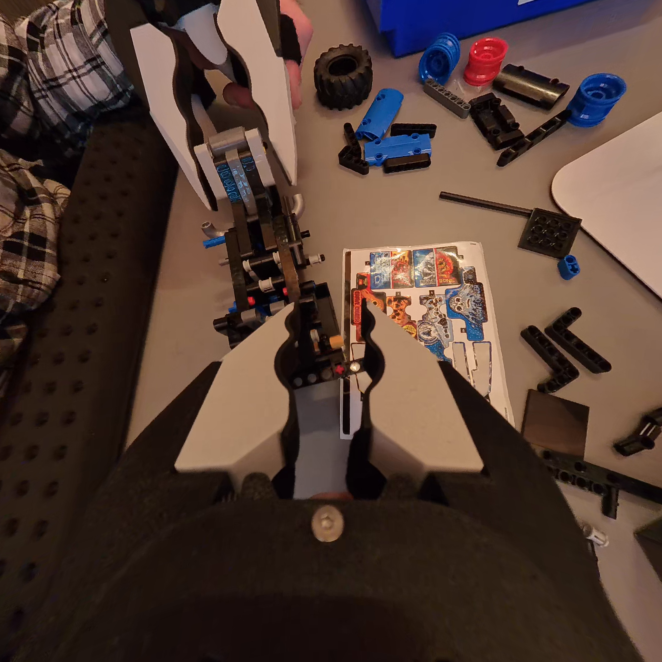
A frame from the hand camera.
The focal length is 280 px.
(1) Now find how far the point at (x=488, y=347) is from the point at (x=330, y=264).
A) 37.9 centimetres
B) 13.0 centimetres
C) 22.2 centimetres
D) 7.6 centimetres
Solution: B)
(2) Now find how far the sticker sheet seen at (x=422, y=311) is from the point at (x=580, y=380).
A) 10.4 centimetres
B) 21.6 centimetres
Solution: A)
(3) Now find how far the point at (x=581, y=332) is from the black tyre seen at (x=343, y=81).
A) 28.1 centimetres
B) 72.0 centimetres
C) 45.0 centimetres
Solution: A)
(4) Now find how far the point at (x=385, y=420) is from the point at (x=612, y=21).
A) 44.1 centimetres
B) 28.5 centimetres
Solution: A)
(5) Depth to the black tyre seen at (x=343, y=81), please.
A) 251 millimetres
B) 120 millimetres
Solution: A)
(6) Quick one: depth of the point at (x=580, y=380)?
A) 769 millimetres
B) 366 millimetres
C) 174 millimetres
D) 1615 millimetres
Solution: C)
